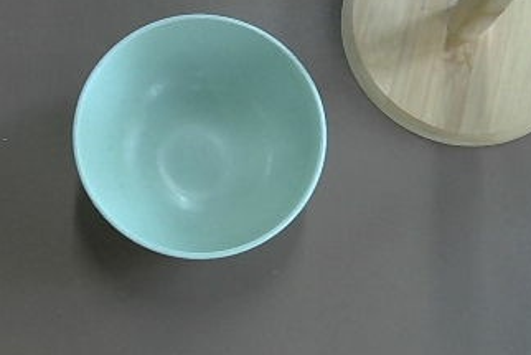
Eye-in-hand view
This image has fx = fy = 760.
The wooden stand @ 464,14 sits 43.4 cm from the camera.
The width across the pale green bowl works out to 13.4 cm.
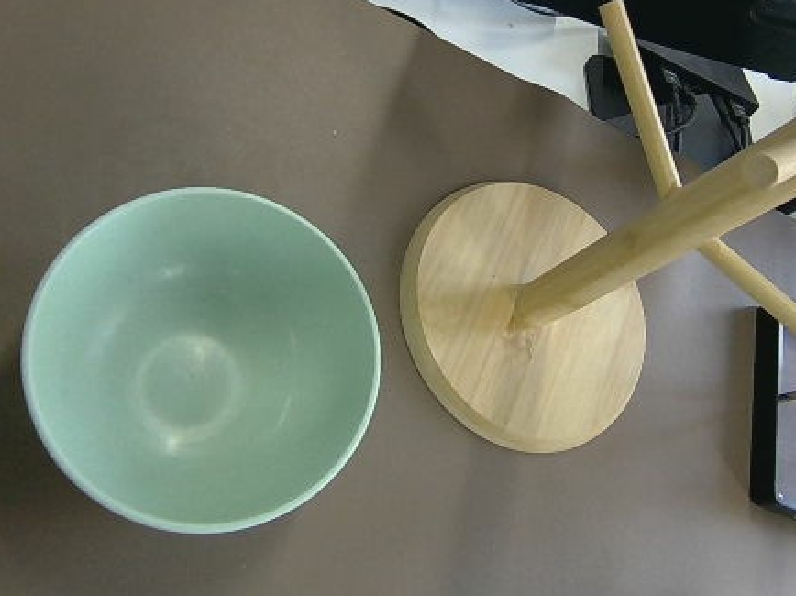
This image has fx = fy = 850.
The green bowl sits 36.8 cm from the camera.
The width across the green bowl works out to 13.2 cm.
